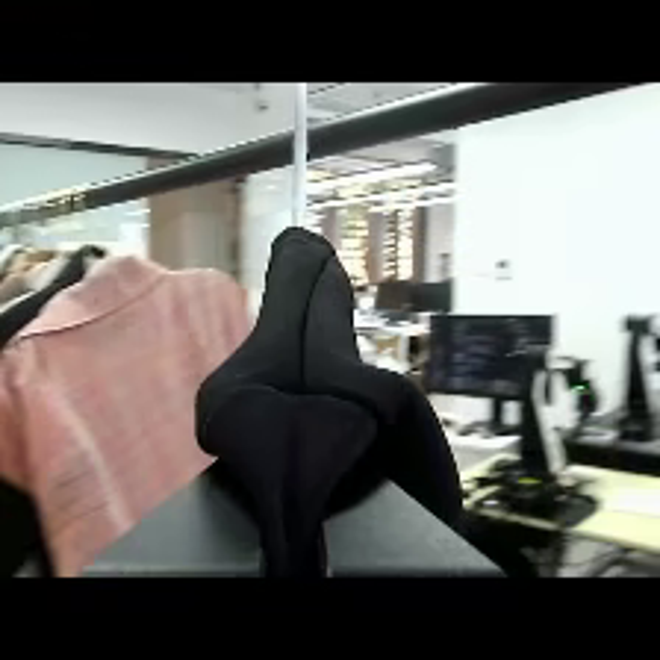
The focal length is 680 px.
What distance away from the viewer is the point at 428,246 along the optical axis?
4.610m

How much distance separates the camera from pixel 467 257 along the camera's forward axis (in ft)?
12.220

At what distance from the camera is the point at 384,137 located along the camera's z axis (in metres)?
0.456

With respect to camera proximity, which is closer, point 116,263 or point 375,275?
point 116,263

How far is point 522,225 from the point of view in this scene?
348.6 centimetres

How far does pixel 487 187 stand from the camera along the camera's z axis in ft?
11.987

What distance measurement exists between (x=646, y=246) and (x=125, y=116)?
261.4 centimetres

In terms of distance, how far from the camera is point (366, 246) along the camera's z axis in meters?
4.544

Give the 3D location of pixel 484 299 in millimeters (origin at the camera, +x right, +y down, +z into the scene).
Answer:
(1066, -357, 3625)

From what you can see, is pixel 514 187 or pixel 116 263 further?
pixel 514 187

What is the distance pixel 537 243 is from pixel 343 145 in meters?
3.222

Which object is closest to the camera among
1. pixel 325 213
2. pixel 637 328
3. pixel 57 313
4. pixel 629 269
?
pixel 57 313

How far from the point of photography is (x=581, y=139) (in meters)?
3.287

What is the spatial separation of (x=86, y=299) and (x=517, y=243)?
3.218 metres

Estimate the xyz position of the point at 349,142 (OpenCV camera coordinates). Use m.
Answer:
(0.044, -0.156, 0.474)

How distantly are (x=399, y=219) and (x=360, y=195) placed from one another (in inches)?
12.19

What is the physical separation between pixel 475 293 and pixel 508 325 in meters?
1.392

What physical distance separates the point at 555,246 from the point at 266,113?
1888 millimetres

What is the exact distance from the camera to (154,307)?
68.2 cm

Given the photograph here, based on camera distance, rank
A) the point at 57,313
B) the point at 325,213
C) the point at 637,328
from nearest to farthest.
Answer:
the point at 57,313 < the point at 637,328 < the point at 325,213

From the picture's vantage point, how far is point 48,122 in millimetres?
3284

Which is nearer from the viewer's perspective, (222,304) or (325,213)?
(222,304)

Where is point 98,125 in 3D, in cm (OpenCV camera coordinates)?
(-95.2, -122.2, 343.5)
